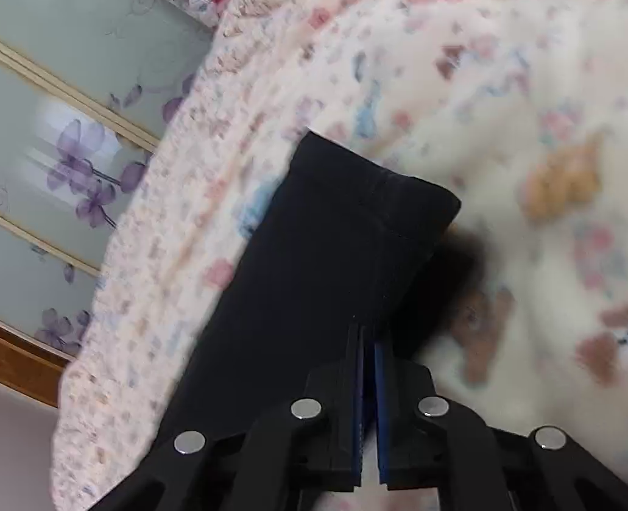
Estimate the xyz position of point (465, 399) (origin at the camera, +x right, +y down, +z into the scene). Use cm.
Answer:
(4.7, 4.7, 10.8)

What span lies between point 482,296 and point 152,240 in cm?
69.3

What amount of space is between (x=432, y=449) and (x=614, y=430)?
47mm

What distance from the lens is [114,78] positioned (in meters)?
1.696

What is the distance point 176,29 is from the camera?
1.717 m

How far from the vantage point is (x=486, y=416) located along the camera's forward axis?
0.099 meters

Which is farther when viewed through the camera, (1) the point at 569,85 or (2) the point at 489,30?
(2) the point at 489,30

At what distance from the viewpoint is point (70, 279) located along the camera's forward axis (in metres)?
1.992

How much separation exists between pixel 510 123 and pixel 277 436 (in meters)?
0.124

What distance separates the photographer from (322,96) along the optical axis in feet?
0.907

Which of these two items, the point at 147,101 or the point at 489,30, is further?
the point at 147,101

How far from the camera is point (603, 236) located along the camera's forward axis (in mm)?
76

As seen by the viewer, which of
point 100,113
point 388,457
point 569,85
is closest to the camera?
point 388,457

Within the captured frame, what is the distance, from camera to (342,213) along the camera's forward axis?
156 millimetres

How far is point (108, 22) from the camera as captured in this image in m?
1.548

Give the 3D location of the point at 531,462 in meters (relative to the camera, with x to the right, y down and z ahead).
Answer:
(0.041, 0.042, 0.057)

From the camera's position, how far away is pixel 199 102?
2.848ft

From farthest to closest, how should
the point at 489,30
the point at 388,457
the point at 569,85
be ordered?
the point at 489,30, the point at 569,85, the point at 388,457

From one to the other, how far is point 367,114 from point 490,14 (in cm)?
9.2

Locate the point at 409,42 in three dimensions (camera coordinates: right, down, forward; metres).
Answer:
(0.049, -0.118, 0.180)

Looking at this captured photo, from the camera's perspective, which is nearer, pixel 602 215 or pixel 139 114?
pixel 602 215

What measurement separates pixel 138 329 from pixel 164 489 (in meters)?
0.493

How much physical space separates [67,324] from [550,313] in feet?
8.720
